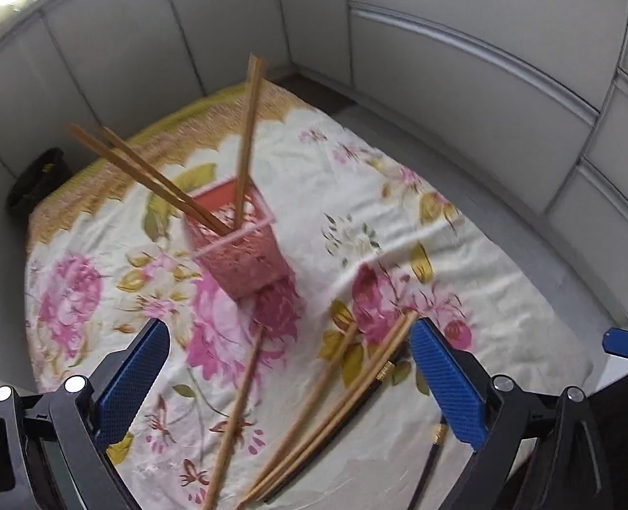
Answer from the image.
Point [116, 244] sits 36.9cm from the camera.
